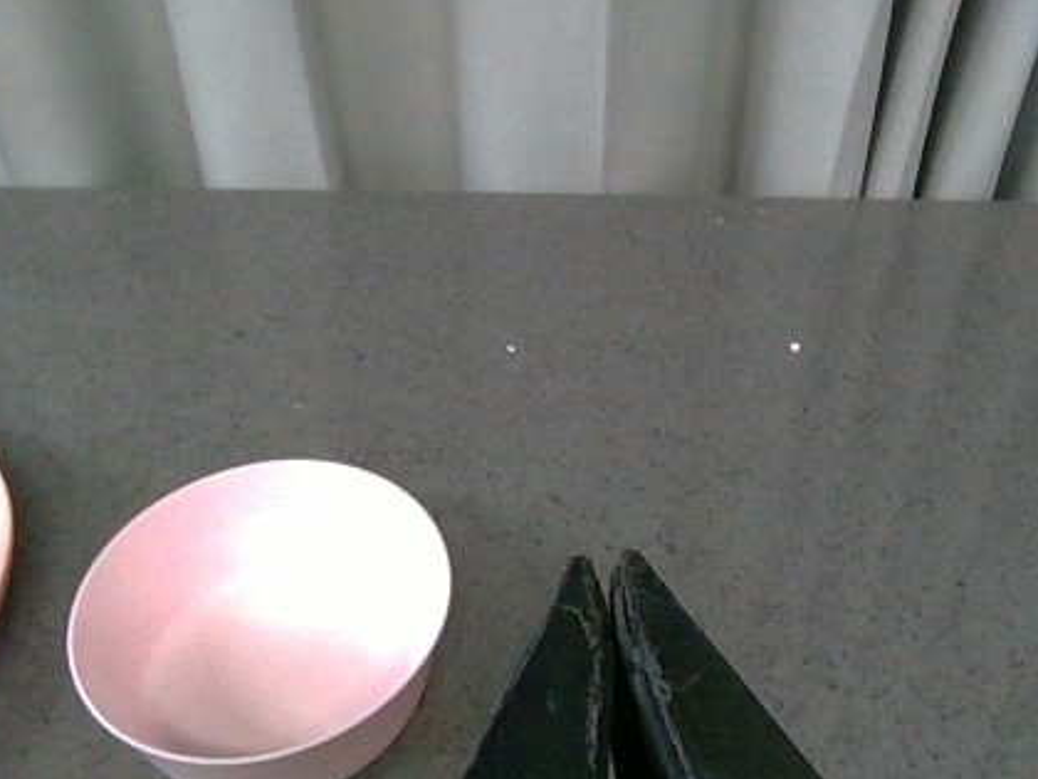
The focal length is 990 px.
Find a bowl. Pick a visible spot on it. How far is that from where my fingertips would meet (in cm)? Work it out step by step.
Where the fingertips would meet: at (604, 582), depth ≈ 10.0 cm
Bowl: at (255, 626), depth ≈ 35.2 cm
Forward = object depth - fingertip depth = 35.2 - 10.0 = 25.2 cm
Right of the fingertips ≈ -10.5 cm
Down from the fingertips ≈ 7.3 cm
Total distance = √(forward² + right² + down²) = √(25.2² + (-10.5)² + 7.3²) = 28.3 cm
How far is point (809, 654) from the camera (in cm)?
34.6
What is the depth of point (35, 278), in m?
0.559
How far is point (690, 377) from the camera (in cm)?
48.1
